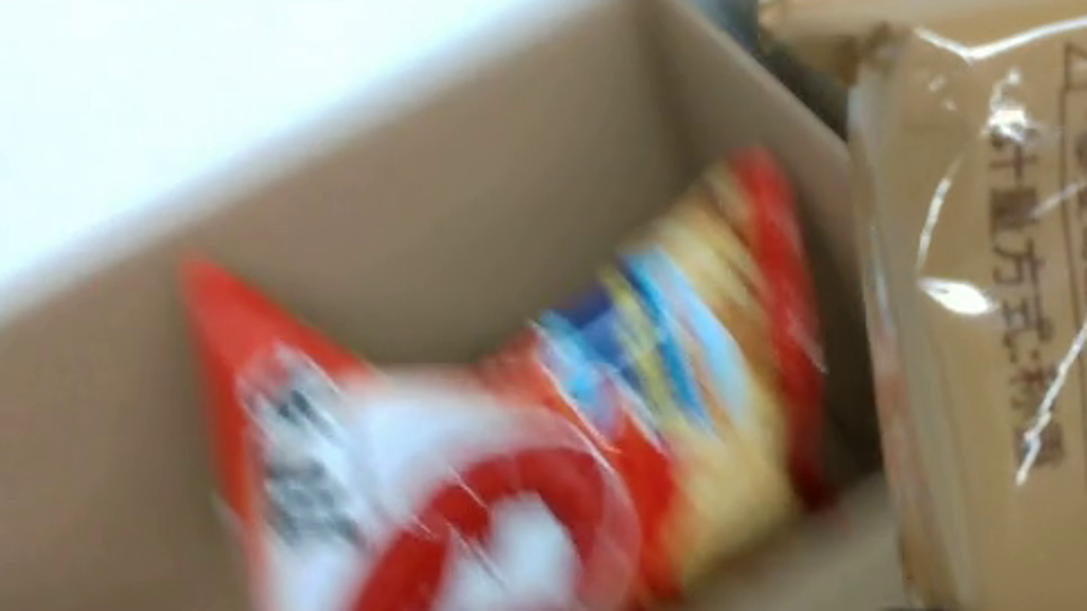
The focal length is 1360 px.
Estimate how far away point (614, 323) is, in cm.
36.3
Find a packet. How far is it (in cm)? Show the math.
Position in the image: (458, 526)
Opposite edges: (241, 539), (818, 426)
Size in the image = sqrt((818 - 241)^2 + (539 - 426)^2) = 588 px
Actual size: about 15.9 cm
Distance from the camera = focal length * actual size / size in the image = 1360 * 15.9 / 588 = 36.8 cm
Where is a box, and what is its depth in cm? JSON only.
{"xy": [418, 237], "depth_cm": 42.4}
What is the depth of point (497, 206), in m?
0.433
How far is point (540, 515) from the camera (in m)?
0.354
